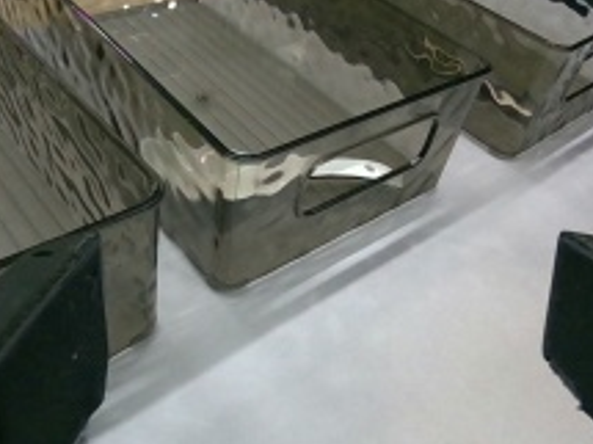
The range from the camera to the surface at (307, 230) is 265 mm.
From the viewpoint of this photo, the surface at (246, 357) is 239 mm away.
From the viewpoint of this photo, the surface at (539, 404) is 245 mm away.
Along the camera's viewing axis, the surface at (420, 70) is 319 mm out.
Seen from the camera, the surface at (64, 390) lies at a depth of 83 mm.
Depth comparison of the surface at (255, 62) and the surface at (536, 373): the farther is the surface at (255, 62).
